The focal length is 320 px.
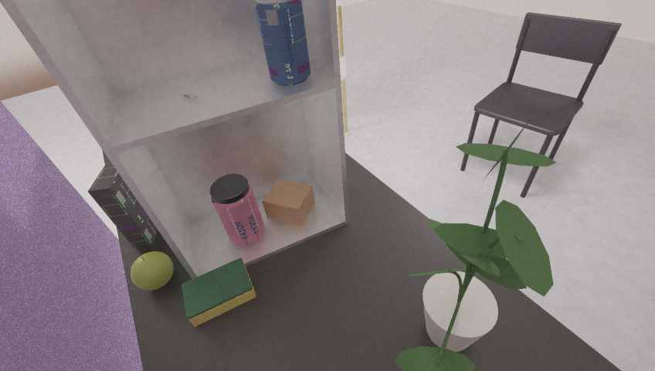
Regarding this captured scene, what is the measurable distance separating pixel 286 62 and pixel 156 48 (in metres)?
0.21

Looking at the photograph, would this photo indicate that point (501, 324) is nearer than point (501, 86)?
Yes

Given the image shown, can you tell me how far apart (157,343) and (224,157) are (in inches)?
13.62

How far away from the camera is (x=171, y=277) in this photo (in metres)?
0.59

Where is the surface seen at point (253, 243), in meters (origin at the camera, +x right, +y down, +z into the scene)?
(-0.149, 0.117, 0.643)

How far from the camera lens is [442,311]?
0.43m

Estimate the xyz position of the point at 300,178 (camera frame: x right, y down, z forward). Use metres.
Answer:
(-0.064, -0.018, 0.765)

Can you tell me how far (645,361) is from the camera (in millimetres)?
1210

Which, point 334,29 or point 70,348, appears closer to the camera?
point 334,29

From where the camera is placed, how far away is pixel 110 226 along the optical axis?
6.545 feet

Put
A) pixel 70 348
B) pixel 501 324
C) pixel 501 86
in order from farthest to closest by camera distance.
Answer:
pixel 501 86 → pixel 70 348 → pixel 501 324

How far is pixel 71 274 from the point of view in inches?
39.34

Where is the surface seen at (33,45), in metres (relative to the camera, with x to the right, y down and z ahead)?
(-0.277, -0.131, 0.300)

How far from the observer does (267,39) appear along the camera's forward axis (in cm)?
42.2

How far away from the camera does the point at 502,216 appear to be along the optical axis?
0.31 metres

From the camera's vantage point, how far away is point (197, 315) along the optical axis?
1.706ft

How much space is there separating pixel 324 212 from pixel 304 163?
131 millimetres

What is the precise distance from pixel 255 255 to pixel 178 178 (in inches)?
8.47

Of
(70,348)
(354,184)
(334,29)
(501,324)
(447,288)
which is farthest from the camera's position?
(70,348)

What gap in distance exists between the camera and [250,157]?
0.67 metres

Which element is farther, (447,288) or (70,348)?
(70,348)

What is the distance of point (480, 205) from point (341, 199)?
1497 millimetres

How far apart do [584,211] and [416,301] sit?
1.77 metres
